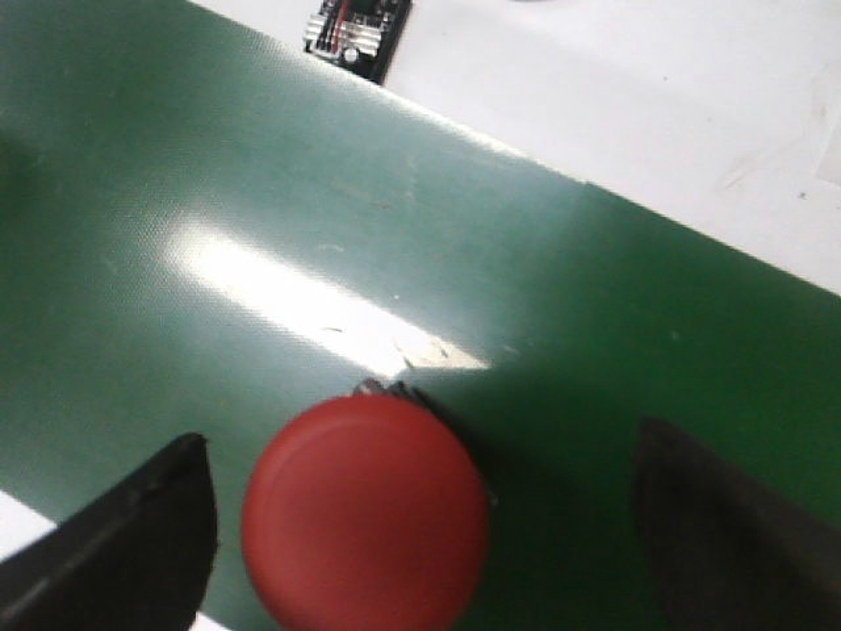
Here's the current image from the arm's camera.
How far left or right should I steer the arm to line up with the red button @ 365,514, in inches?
left by 0.4 inches

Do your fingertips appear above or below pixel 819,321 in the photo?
below

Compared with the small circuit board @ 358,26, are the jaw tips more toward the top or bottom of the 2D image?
bottom

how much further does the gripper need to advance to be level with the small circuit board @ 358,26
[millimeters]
179 millimeters

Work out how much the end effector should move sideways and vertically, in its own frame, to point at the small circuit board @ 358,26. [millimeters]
left by 27 millimeters and up by 82 millimeters

